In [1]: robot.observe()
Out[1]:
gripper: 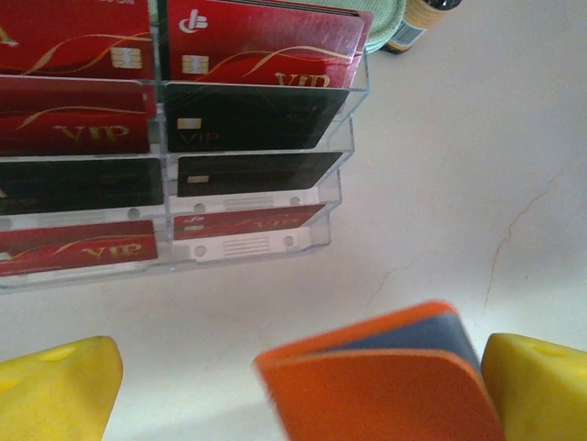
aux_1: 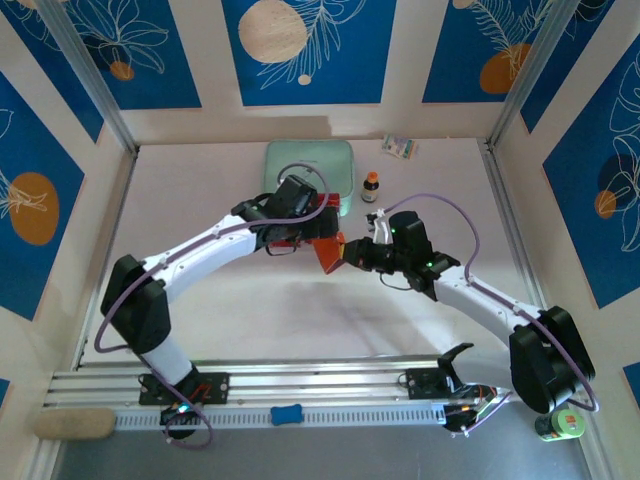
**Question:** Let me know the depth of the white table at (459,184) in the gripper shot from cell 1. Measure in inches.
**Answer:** 12.4 inches

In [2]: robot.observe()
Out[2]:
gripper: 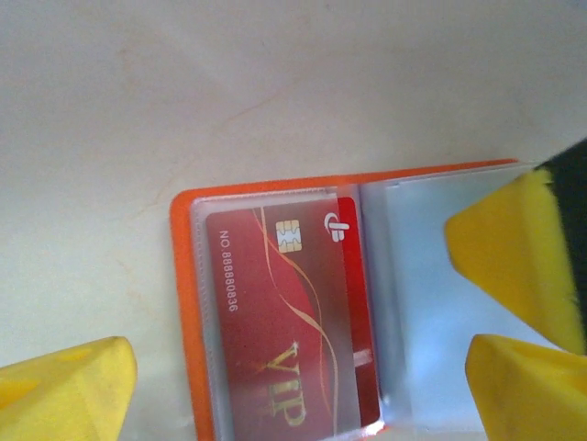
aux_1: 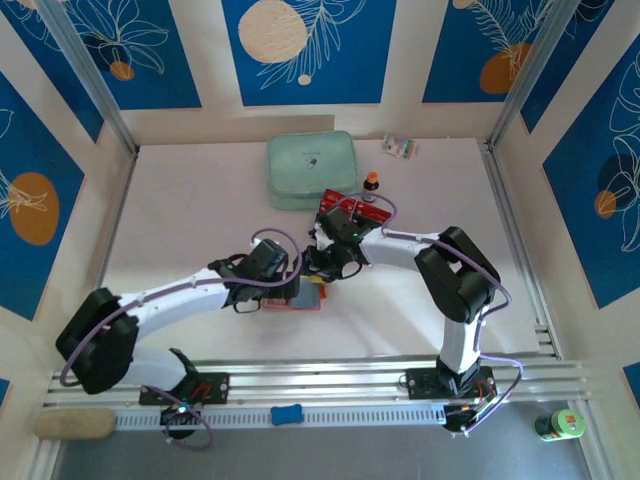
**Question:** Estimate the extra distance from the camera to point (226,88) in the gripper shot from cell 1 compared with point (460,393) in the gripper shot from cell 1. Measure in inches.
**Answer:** 2.5 inches

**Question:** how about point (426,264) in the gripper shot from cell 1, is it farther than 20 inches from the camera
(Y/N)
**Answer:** N

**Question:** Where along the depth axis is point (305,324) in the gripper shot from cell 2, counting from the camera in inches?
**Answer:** 5.0 inches

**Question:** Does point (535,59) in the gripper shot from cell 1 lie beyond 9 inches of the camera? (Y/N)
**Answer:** Y

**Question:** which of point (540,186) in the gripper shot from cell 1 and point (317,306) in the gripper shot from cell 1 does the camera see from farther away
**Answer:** point (540,186) in the gripper shot from cell 1

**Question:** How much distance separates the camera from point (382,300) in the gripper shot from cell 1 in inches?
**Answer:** 10.9 inches

